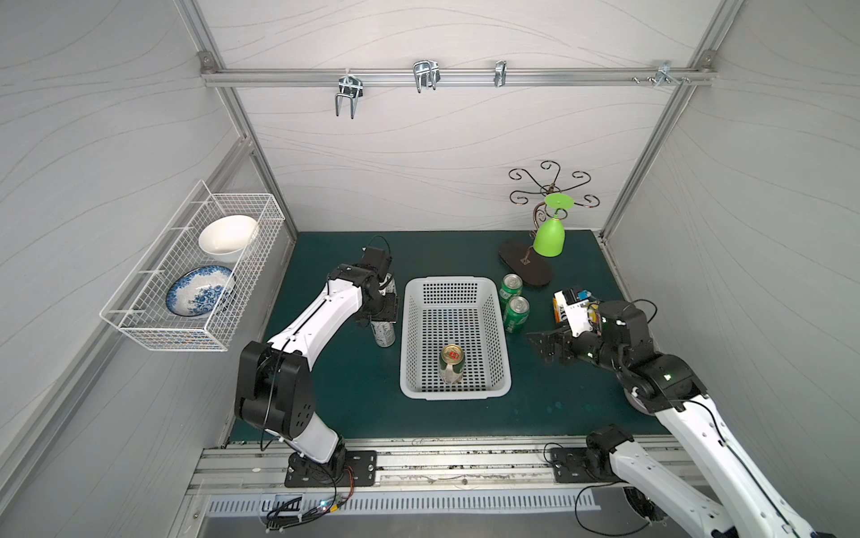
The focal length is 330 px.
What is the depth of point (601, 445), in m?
0.657
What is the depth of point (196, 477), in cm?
74.0
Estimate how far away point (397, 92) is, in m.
0.881
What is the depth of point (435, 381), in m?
0.882
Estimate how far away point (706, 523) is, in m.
0.480
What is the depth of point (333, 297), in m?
0.568
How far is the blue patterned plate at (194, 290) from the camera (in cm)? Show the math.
Edges: (182, 315), (207, 265)
Physical size: about 10.5 cm
Size in the image = sqrt((207 - 182)^2 + (315 - 265)^2) = 56 px
Depth = focal length * physical size / size in the image = 330 * 10.5 / 56 = 61.9 cm
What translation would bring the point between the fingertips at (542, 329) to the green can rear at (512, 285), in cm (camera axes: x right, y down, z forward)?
-1.5, -8.4, 23.1
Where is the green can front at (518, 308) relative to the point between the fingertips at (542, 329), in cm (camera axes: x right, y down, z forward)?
-1.0, -2.4, 18.1
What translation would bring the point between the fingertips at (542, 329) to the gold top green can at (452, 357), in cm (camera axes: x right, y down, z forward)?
-19.6, 8.5, 7.8
